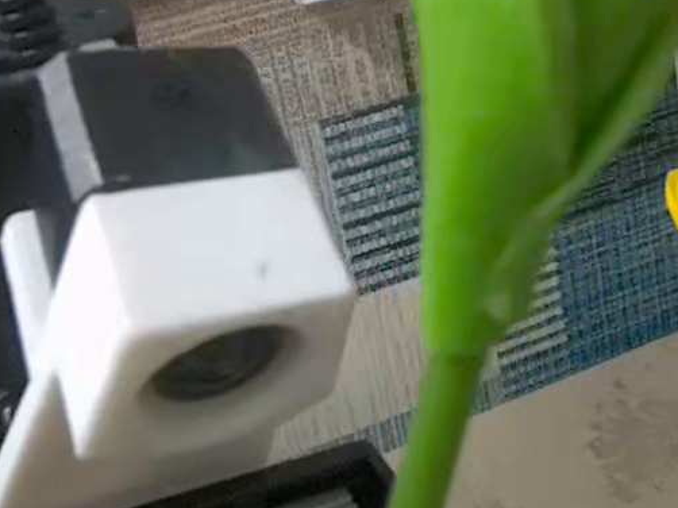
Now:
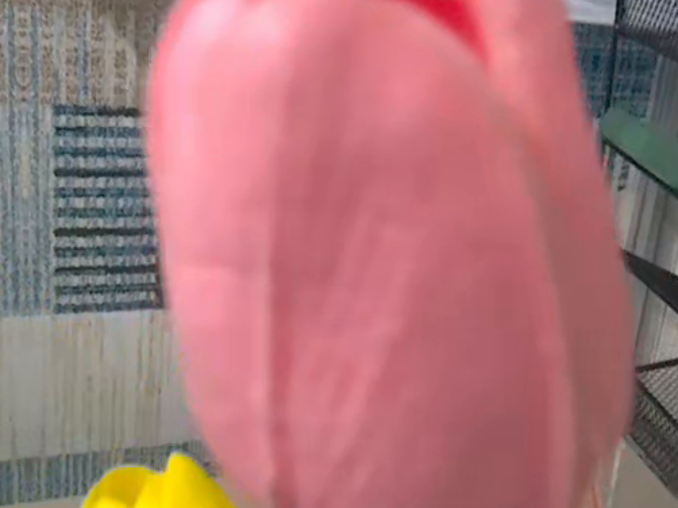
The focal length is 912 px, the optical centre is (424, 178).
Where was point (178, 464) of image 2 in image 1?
out of view
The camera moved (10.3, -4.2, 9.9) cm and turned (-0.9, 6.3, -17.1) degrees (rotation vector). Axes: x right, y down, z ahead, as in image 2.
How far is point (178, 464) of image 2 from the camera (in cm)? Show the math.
Same point in image 1: out of view, so can't triangulate
Estimated depth ≈ 16.8 cm
